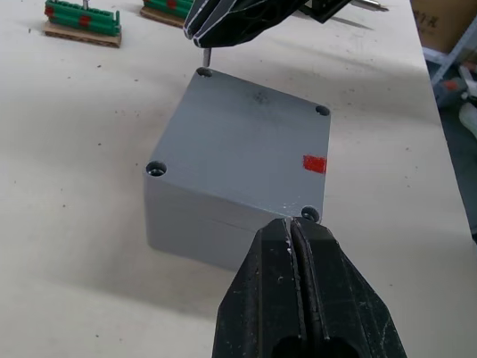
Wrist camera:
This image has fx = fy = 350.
What's the camera depth reading for the grey box near (193, 229)? Use mm.

153 mm

would the grey box near (193, 229) be more than 60 mm across
Answer yes or no.

yes

